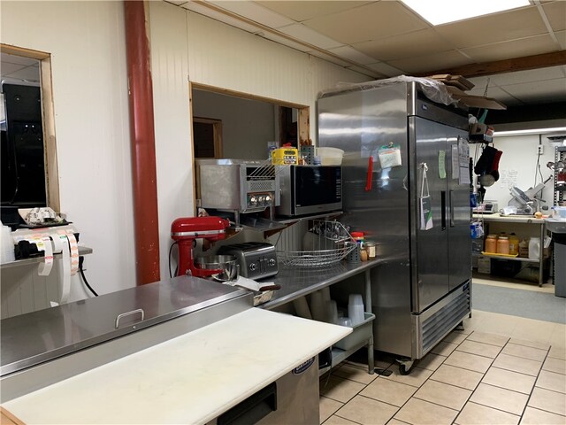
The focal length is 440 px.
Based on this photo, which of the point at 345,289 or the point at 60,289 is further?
the point at 345,289

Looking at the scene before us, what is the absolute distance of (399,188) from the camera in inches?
126

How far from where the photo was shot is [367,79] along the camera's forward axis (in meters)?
4.45

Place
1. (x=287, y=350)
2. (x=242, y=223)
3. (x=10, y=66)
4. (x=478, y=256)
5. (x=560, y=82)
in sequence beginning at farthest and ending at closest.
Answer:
(x=478, y=256), (x=560, y=82), (x=10, y=66), (x=242, y=223), (x=287, y=350)

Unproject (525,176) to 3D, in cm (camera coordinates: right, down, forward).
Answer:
(361, -53, 651)

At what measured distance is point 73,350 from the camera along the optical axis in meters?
1.38

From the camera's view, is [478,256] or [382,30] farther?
[478,256]

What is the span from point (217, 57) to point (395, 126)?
1.34 metres

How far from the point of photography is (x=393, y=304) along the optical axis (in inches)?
131

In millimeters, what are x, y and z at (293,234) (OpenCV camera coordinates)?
(82, 175, 3531)

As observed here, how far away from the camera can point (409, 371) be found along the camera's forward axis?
326 centimetres

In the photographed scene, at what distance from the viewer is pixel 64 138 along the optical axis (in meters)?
2.04

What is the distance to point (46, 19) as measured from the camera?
196cm

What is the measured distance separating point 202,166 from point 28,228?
1056 millimetres

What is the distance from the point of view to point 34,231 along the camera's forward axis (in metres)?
1.74

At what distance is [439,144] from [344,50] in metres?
1.07

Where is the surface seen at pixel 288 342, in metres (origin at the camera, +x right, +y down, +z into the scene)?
(0.02, 0.47, 1.59)

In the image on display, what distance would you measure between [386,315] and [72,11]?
9.23 feet

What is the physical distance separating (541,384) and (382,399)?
114 centimetres

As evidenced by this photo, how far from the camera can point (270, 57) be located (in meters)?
3.19

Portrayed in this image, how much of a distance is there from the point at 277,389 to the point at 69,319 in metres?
0.81

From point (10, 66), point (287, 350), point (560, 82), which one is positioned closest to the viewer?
point (287, 350)
